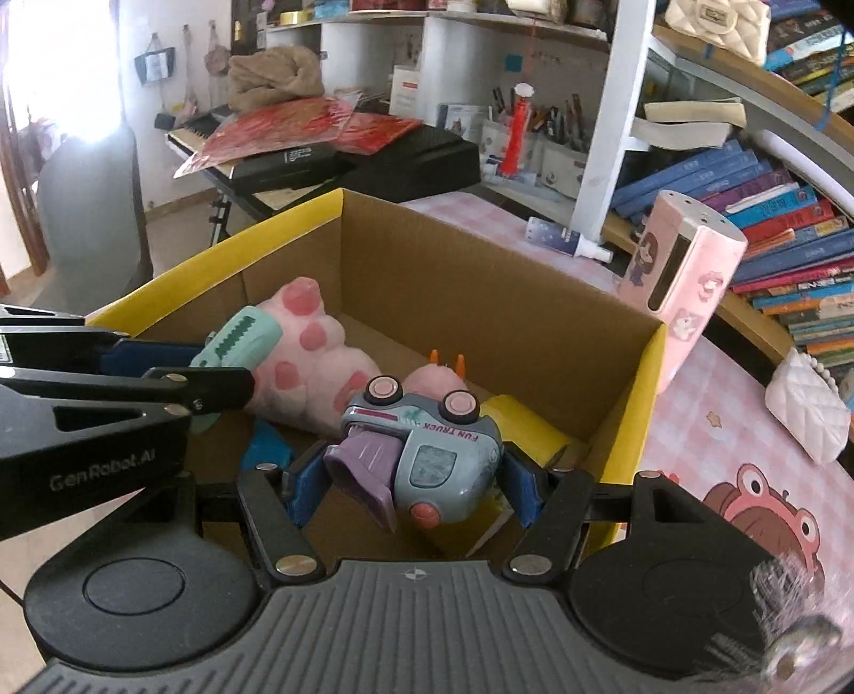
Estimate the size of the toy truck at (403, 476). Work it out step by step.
True size ≈ 4.3 cm
Endpoints: (381, 525), (439, 401)
Size in pixels = sqrt((439 - 381)^2 + (525 - 401)^2) = 137 px
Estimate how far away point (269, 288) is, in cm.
25.1
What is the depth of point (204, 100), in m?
1.77
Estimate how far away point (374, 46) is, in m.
0.85
